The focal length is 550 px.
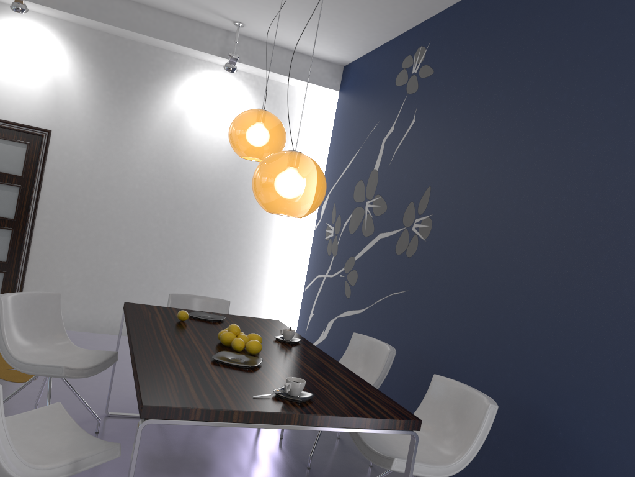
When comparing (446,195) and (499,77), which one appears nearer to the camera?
(499,77)

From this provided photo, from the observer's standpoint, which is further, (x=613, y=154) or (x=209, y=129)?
(x=209, y=129)

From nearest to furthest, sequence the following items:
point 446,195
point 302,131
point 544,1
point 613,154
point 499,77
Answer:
point 613,154
point 544,1
point 499,77
point 446,195
point 302,131

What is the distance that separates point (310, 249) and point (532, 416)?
12.6 ft

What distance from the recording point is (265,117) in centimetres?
327

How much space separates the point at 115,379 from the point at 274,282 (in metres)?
2.50

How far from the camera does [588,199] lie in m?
2.88

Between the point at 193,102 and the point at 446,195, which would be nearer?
the point at 446,195

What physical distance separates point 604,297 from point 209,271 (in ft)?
15.0

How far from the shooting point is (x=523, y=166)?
3381 millimetres

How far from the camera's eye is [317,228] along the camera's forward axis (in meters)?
6.44

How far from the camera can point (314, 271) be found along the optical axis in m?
6.29

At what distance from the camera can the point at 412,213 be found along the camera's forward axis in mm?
4507

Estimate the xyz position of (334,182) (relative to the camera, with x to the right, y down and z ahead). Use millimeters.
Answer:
(192, -623, 6177)

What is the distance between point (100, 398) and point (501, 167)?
3.28 meters

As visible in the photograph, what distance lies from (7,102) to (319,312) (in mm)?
3857

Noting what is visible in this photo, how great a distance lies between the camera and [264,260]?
21.8 feet

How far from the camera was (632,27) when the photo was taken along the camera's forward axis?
2799 mm

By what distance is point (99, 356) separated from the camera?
11.1ft

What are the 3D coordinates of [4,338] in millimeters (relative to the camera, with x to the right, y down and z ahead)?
(-1754, 558, 3082)

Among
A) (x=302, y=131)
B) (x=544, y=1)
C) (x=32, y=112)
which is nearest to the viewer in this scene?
(x=544, y=1)

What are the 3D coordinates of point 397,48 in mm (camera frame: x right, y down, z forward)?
(768, -1811, 5257)

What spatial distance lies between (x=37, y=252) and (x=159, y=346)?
3.73 m
